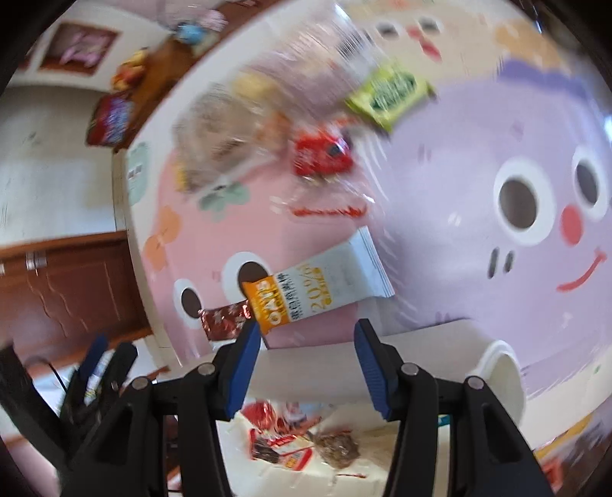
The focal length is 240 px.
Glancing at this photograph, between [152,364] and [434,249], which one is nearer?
[434,249]

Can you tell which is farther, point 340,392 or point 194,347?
point 194,347

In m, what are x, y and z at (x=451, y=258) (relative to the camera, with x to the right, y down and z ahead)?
(0.107, -0.003, 0.149)

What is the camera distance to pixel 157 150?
0.881 feet

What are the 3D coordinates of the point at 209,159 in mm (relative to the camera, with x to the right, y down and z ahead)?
(-85, -91, 177)

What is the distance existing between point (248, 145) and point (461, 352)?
210 millimetres

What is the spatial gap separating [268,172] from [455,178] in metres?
0.157

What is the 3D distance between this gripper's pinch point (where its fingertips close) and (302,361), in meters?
0.057

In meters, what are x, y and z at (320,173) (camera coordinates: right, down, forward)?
(0.010, -0.063, 0.157)

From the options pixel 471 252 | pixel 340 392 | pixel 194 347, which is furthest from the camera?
pixel 194 347

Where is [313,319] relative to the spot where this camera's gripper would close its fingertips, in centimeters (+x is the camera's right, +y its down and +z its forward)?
(0.5, 1.3, 7.3)

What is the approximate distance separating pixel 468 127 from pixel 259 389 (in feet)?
0.805

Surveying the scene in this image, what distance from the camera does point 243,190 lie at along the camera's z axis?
0.213 m

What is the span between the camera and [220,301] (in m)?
0.247

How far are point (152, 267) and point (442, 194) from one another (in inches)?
14.90

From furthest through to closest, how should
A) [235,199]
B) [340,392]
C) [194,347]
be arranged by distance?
[194,347]
[235,199]
[340,392]

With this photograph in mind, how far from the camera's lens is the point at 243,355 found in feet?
0.295

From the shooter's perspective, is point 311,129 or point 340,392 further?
point 311,129

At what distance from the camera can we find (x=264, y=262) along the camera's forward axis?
21.4cm

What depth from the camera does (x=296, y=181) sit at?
0.190 m

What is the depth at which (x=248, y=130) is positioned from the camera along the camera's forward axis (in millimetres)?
164

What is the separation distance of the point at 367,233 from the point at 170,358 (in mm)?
1900

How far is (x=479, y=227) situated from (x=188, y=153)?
0.254 m

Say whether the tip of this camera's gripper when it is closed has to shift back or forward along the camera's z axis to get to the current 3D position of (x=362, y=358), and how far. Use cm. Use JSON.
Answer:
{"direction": "back", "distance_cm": 3.0}

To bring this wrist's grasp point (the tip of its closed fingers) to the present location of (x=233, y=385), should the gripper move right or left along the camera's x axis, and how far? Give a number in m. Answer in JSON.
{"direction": "left", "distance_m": 0.028}

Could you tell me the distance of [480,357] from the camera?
8.8 cm

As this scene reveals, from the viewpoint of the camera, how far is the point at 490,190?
127 mm
